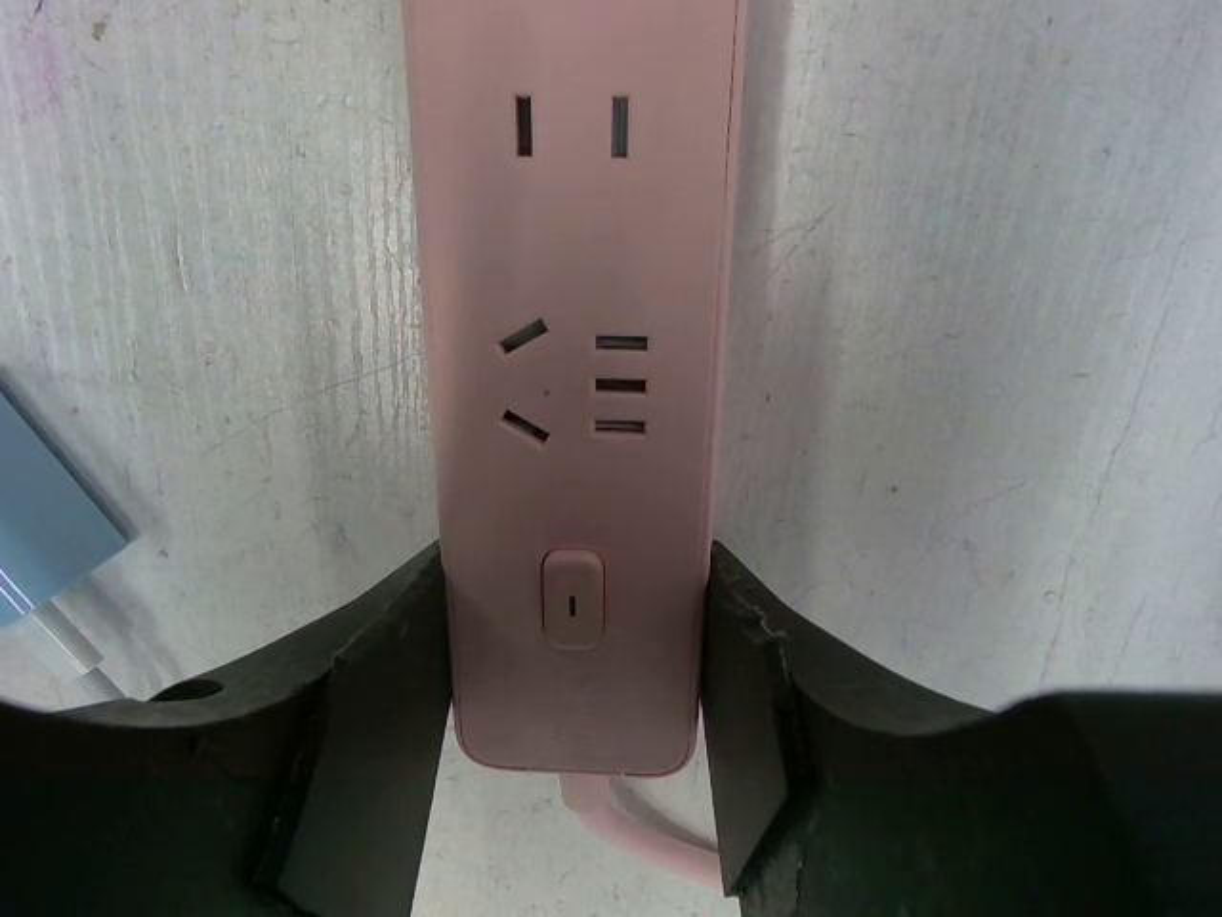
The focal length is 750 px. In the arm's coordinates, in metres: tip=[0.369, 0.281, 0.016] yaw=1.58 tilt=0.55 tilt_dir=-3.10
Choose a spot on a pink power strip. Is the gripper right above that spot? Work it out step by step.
Pink power strip: at (575, 123)
Going straight down, the gripper lands at: (579, 553)
Offset right in the image: about 0.001 m
Offset up in the image: about 0.075 m
Image right, in the arm's axes = (cos(yaw), sin(yaw)) = (cos(1.58), sin(1.58)) = (-0.009, 1.000)
Image up, in the arm's axes = (-sin(yaw), cos(yaw)) = (-1.000, -0.009)
Move = offset right * image right + offset up * image up = 0.001 * (-0.009, 1.000) + 0.075 * (-1.000, -0.009) = (-0.075, 0.000) m
Target = tip + move = (0.369, 0.281) + (-0.075, 0.000) = (0.294, 0.281) m
Distance to move = sqrt((-0.075)^2 + 0.000^2) = 0.075 m
Lined up (within 0.02 m)? 0.075 >= 0.02, so no
